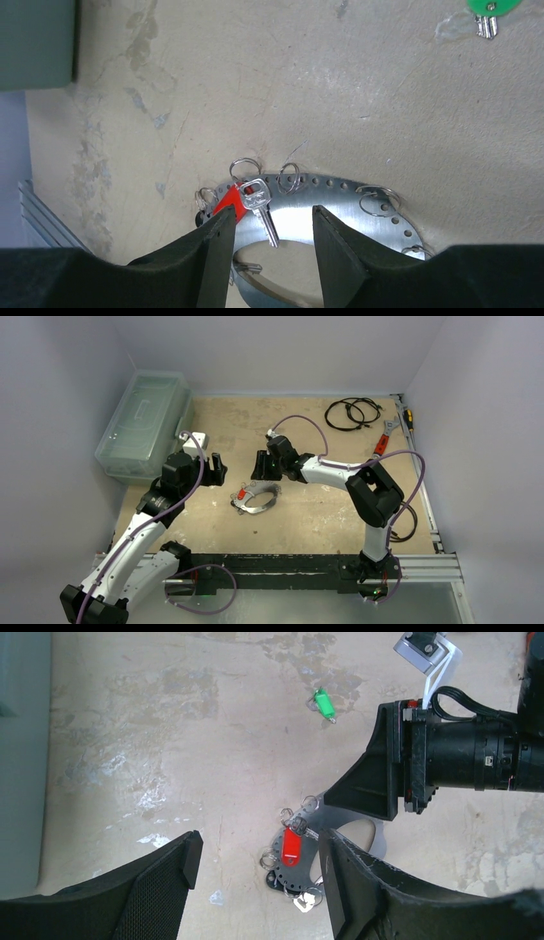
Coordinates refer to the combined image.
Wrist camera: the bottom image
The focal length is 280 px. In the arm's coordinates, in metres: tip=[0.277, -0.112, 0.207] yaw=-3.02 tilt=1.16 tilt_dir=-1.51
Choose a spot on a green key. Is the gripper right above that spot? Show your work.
Green key: pixel (324, 703)
Going straight down, the gripper lands at: (242, 858)
Gap right in the image: about 0.110 m
Gap up in the image: about 0.221 m
Image right, in the arm's axes = (cos(yaw), sin(yaw)) = (cos(-3.02), sin(-3.02)) = (-0.993, -0.121)
Image up, in the arm's axes = (-sin(yaw), cos(yaw)) = (0.121, -0.993)
Move = gap right * image right + gap up * image up = 0.110 * (-0.993, -0.121) + 0.221 * (0.121, -0.993) = (-0.082, -0.233) m
Target = tip + move = (0.277, -0.112) + (-0.082, -0.233) = (0.195, -0.345) m
Distance to move = sqrt((-0.082)^2 + (-0.233)^2) = 0.247 m
Lined up (within 0.02 m)? 0.247 >= 0.02, so no
